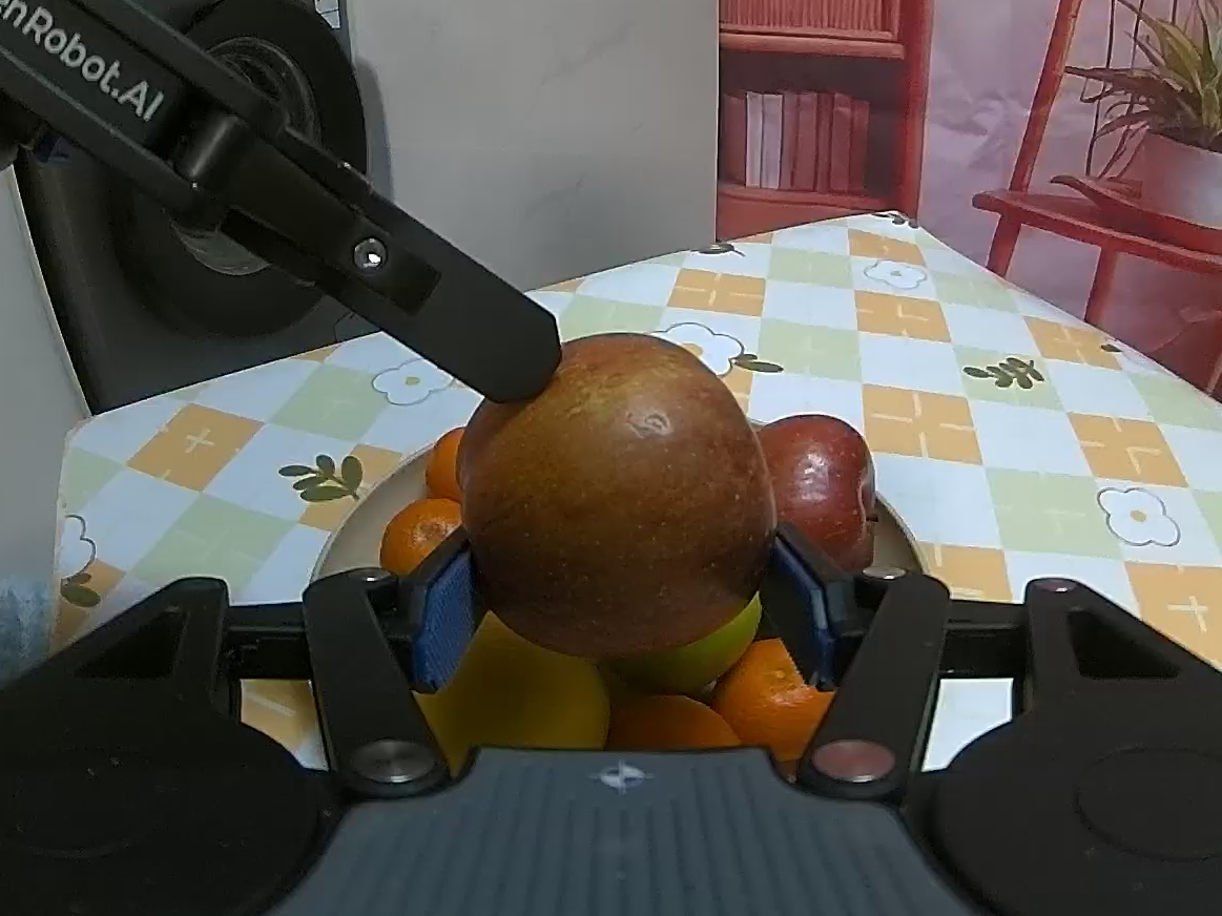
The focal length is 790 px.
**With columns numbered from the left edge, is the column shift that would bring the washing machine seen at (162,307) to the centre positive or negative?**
positive

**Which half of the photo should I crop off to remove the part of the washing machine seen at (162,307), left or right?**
left

